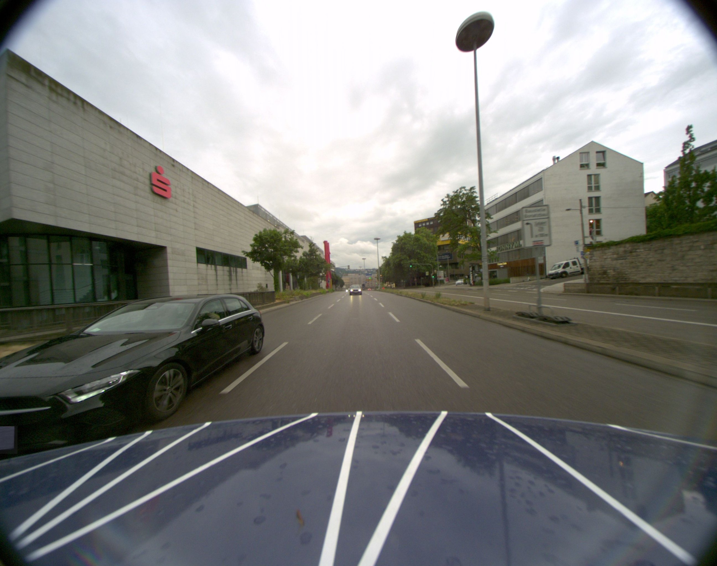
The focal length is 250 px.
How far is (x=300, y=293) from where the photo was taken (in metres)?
24.8

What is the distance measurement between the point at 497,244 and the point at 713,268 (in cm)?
3812

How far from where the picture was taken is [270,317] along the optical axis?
12.7 meters

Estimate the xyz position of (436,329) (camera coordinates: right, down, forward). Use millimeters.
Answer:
(2468, 1383, 8080)

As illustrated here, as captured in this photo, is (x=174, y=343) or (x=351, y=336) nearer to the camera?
(x=174, y=343)

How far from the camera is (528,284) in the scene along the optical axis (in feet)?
95.3

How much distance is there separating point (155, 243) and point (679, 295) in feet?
106

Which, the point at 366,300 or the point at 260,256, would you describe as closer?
the point at 366,300

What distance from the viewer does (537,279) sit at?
33.0 m

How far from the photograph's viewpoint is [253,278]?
114ft

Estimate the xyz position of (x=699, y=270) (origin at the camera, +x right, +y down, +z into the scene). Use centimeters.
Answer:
(2066, -95, 1533)

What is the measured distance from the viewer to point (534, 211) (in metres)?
9.31

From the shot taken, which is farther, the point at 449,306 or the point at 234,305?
the point at 449,306

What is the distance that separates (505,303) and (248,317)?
45.0ft

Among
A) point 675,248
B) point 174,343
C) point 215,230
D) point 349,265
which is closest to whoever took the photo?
point 174,343

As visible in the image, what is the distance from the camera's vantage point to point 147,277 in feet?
66.9

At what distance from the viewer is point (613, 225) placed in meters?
37.0

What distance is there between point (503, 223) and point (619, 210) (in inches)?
623

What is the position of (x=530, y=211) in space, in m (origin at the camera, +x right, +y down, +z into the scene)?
(6.25, -2.72, 9.24)

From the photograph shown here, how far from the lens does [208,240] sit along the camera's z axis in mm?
25058

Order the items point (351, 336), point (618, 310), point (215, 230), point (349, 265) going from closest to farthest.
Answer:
point (351, 336) → point (618, 310) → point (215, 230) → point (349, 265)

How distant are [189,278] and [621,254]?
1402 inches

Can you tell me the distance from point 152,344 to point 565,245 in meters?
47.8
